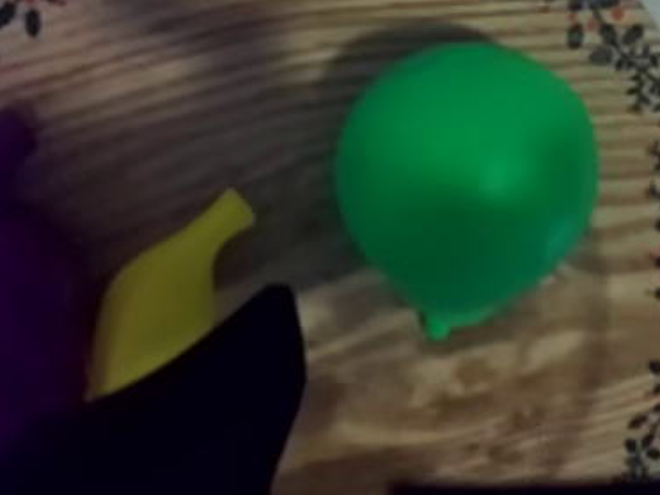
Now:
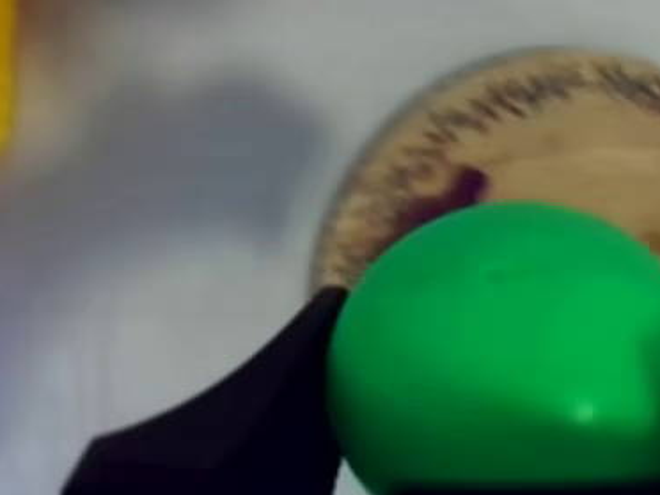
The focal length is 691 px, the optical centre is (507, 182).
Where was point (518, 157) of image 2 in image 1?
[112, 67]
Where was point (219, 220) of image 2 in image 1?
out of view
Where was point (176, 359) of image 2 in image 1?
out of view
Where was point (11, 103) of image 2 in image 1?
out of view
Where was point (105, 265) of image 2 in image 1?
out of view
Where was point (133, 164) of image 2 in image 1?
out of view
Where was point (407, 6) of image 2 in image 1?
out of view
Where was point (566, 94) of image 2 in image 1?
out of view
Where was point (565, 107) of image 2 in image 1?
out of view
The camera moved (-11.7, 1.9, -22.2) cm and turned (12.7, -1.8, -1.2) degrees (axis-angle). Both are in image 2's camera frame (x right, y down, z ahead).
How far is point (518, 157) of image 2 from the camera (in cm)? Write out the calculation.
Match in image 1: (112, 67)
Lens distortion: too large to triangulate
Depth by eye ≈ 40.5 cm
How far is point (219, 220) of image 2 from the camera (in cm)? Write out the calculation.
Match in image 1: out of view, so can't triangulate
Depth by eye ≈ 37.1 cm
